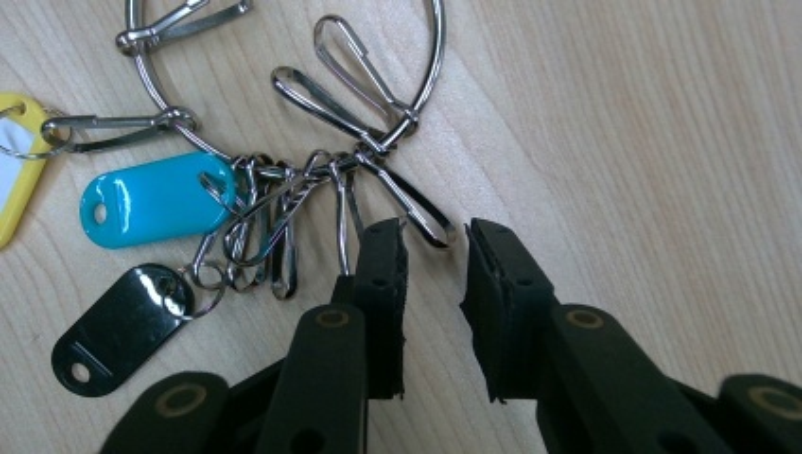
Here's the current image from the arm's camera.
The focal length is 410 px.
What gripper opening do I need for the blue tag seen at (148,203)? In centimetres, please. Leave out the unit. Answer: 2.1
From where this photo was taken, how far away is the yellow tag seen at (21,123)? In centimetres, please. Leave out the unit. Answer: 11.1
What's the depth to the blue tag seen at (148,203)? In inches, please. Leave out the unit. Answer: 4.3
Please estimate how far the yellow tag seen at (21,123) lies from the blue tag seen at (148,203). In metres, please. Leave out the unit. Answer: 0.041
